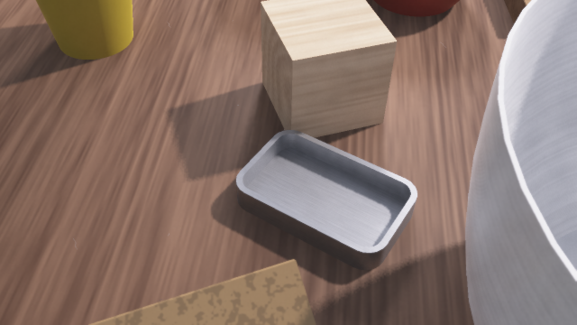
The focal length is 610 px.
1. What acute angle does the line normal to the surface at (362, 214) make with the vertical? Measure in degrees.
0
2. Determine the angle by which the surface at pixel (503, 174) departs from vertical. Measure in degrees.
1
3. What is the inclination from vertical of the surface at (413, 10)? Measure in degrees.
31
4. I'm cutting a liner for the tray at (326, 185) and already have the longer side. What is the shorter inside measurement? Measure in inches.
1.8
